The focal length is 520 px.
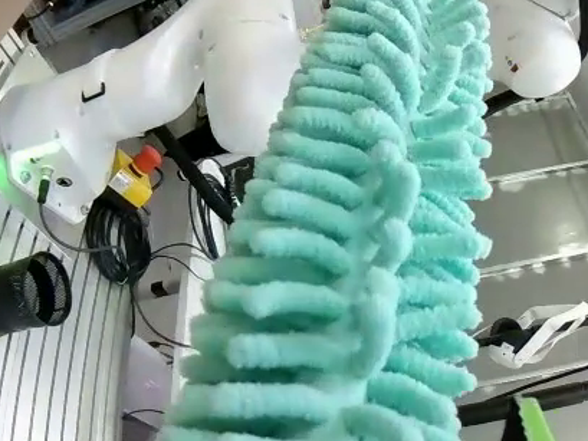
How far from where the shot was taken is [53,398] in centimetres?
59.1

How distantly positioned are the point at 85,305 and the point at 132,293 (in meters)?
0.123

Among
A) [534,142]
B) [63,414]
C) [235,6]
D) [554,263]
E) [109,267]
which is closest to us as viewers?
[235,6]

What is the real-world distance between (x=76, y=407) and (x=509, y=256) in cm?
235.4

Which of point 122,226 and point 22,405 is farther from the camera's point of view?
point 122,226

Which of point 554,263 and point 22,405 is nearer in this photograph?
point 22,405

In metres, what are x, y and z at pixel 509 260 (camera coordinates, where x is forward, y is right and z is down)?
(2.499, 1.105, 0.190)

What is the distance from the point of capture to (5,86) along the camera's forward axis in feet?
2.122

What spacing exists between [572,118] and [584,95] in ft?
0.596

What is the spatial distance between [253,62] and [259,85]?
2.4cm

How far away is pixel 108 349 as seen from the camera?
72.9 centimetres

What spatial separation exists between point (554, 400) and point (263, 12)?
0.455 meters

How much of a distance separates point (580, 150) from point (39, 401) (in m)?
2.937

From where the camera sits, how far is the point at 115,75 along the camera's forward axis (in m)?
0.539

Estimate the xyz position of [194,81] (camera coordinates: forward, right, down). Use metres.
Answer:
(0.568, -0.113, -0.158)

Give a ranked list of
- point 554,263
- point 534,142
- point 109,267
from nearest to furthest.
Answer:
point 109,267, point 554,263, point 534,142

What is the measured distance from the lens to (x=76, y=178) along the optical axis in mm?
627

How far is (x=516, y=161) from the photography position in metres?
2.751

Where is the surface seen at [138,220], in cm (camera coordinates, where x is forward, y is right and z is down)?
(86.4, -26.6, -0.5)

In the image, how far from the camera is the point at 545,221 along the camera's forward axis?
2.538 metres

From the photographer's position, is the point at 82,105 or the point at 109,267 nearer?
the point at 82,105

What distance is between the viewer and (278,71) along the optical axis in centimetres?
49.9

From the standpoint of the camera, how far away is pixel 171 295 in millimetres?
864
